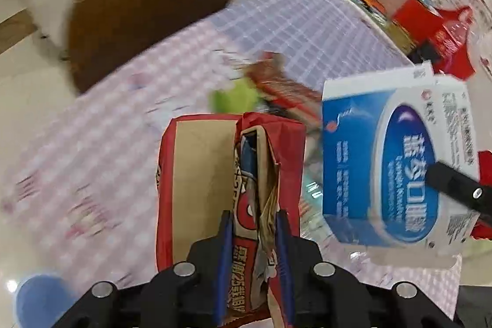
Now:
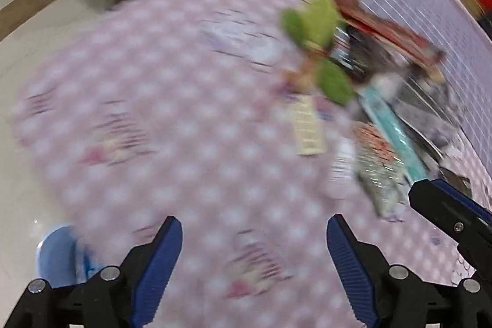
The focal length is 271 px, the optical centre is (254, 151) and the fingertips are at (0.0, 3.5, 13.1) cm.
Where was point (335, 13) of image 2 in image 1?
[254, 92]
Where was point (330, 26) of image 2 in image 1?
[251, 105]
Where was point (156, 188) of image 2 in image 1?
[125, 252]
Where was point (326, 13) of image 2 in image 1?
[246, 95]
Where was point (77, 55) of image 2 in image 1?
[50, 146]
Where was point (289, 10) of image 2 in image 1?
[217, 92]
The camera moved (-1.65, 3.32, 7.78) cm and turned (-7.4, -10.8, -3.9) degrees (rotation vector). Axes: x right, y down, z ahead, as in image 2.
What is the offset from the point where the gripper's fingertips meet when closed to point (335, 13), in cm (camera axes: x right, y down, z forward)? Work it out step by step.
In image 1: (254, 92)
Lens distortion: too large to triangulate
Depth ≈ 24.7 cm
Right of the camera ≈ 8.4 cm
Down from the camera ≈ -14.3 cm
Offset = (right, down, depth) - fingertips = (8.4, -14.3, 24.7) - (0.0, 3.5, 13.1) = (8.4, -17.8, 11.6) cm
Would closing now pinch that exact spot? no
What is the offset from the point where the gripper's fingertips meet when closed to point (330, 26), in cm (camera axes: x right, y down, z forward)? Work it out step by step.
In image 1: (251, 105)
Lens distortion: too large to triangulate
Depth ≈ 25.3 cm
Right of the camera ≈ 7.9 cm
Down from the camera ≈ -13.0 cm
Offset = (right, down, depth) - fingertips = (7.9, -13.0, 25.3) - (0.0, 3.5, 13.1) = (7.9, -16.5, 12.2) cm
Would closing now pinch that exact spot? no
